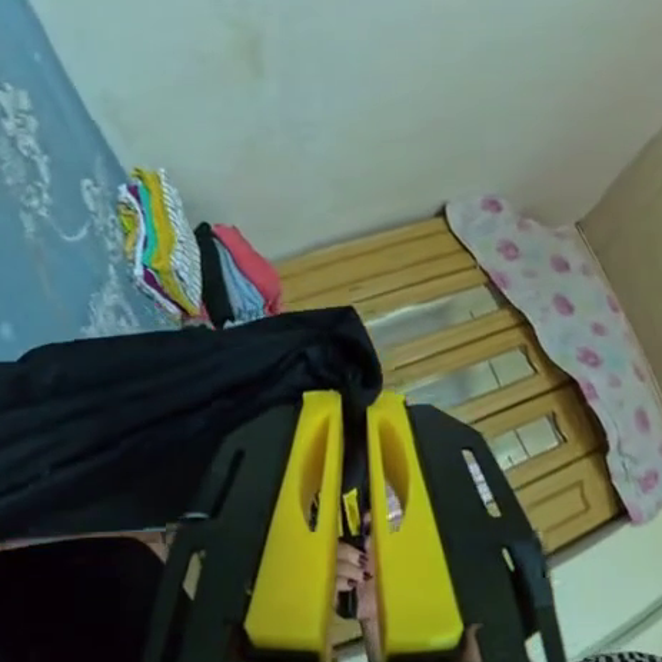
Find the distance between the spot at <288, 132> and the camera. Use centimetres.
approximately 127.4 cm

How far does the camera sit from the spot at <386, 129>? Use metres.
approximately 1.389 m

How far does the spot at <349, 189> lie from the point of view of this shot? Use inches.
approximately 65.0 in

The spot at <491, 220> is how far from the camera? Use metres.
approximately 1.915 m

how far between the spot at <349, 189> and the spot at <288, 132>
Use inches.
approximately 17.4 in

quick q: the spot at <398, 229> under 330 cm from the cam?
yes

